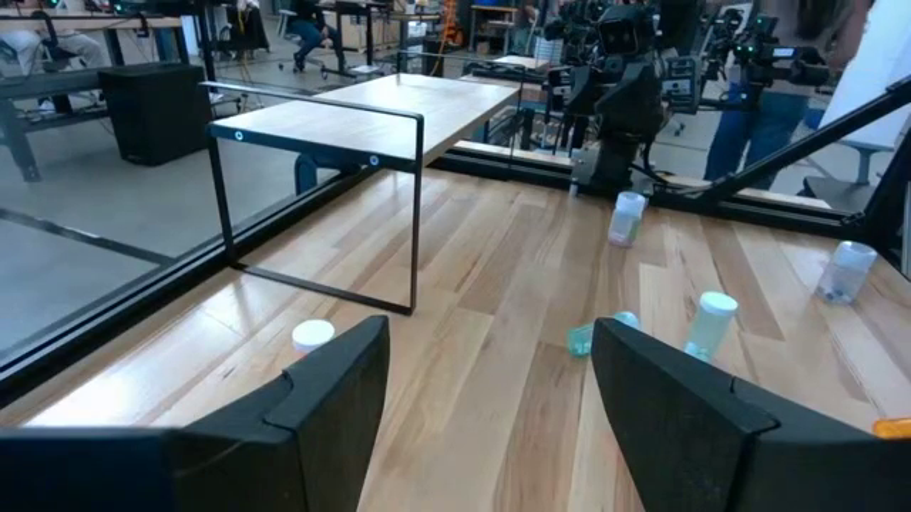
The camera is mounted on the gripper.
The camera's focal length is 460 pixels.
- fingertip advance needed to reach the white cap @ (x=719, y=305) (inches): 8.9
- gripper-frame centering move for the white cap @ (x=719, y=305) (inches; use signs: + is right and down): (7.5, 3.9)
